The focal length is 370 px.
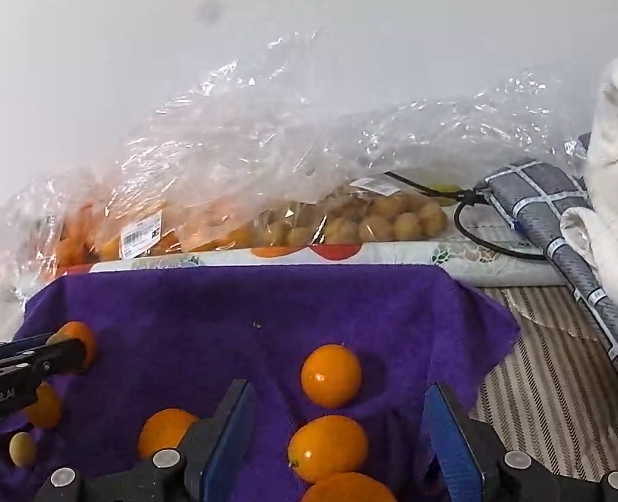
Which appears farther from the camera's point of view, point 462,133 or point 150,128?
point 150,128

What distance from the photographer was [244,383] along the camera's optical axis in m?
0.104

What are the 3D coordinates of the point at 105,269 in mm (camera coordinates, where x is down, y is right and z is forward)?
(12, -178, 286)

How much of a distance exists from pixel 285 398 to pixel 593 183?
25.6 cm

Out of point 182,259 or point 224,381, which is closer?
point 224,381

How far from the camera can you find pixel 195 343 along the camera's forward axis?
0.235m

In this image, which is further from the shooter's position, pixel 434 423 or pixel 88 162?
pixel 88 162

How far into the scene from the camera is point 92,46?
0.319m

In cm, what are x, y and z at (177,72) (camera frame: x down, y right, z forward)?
(-18.7, -13.7, 33.2)

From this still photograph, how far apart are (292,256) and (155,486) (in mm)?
196

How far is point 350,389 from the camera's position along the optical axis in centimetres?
16.9

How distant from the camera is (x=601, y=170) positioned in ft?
0.680

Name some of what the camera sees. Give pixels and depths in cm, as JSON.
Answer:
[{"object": "purple towel", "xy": [226, 318], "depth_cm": 24.6}]

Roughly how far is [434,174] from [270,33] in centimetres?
20.5

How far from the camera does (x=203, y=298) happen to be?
25.0cm

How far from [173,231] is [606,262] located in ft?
1.069

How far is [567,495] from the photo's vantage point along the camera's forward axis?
0.052 meters

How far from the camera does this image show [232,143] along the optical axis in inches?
12.38
